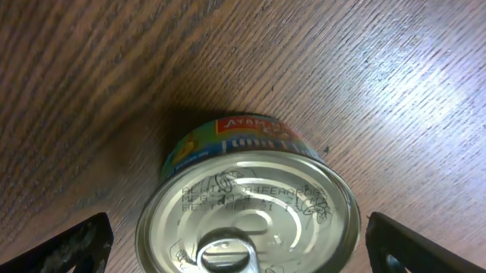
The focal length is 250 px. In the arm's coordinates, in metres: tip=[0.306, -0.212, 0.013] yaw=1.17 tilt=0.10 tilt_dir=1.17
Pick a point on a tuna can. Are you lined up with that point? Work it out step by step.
Tuna can: at (252, 184)
Spot straight below the gripper: (240, 226)
Gap right in the image ≈ 0.002 m
Gap up in the image ≈ 0.025 m
Image right, in the arm's axes = (cos(yaw), sin(yaw)) = (cos(1.17), sin(1.17)) = (0.390, 0.921)
Image up, in the arm's axes = (-sin(yaw), cos(yaw)) = (-0.921, 0.390)
Move = gap right × image right + gap up × image up = 0.002 × (0.390, 0.921) + 0.025 × (-0.921, 0.390) = (-0.022, 0.012) m
New position = tip + move = (0.306, -0.212) + (-0.022, 0.012) = (0.284, -0.200) m
Length of the move = √((-0.022)² + 0.012²) = 0.025 m
Lined up (within 0.02 m)? 0.025 ≥ 0.02, so no
